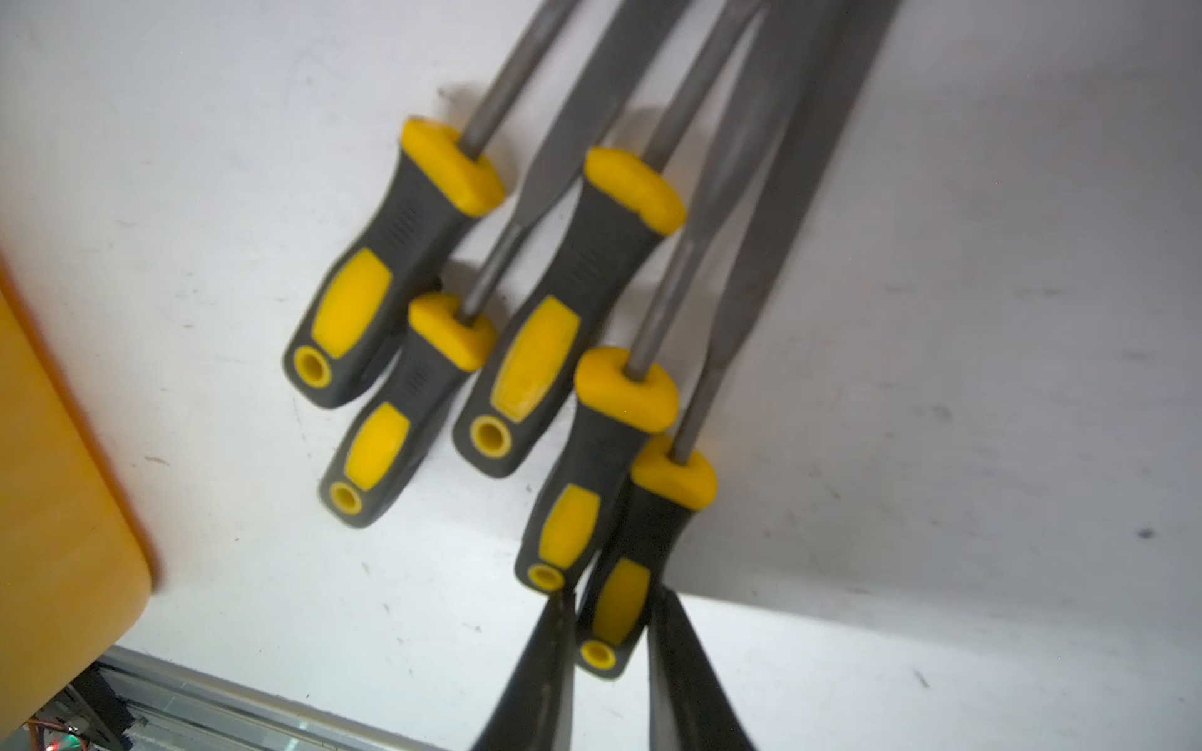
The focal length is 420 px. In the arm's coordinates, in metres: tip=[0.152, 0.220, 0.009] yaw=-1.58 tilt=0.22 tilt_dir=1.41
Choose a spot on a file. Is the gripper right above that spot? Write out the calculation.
File: pixel (649, 527)
Spot straight below the gripper: (605, 613)
Error right in the image ≈ 0.010 m
Error up in the image ≈ 0.028 m
Image right, in the arm's axes = (cos(yaw), sin(yaw)) = (cos(-1.58), sin(-1.58)) = (-0.009, -1.000)
Image up, in the arm's axes = (-sin(yaw), cos(yaw)) = (1.000, -0.009)
Move = error right · image right + error up · image up = 0.010 · (-0.009, -1.000) + 0.028 · (1.000, -0.009) = (0.028, -0.010) m
Target = tip + move = (0.152, 0.220) + (0.028, -0.010) = (0.180, 0.210) m
Length of the move = √(0.028² + (-0.010)²) = 0.030 m
Lined up (within 0.02 m)? 0.030 ≥ 0.02, so no
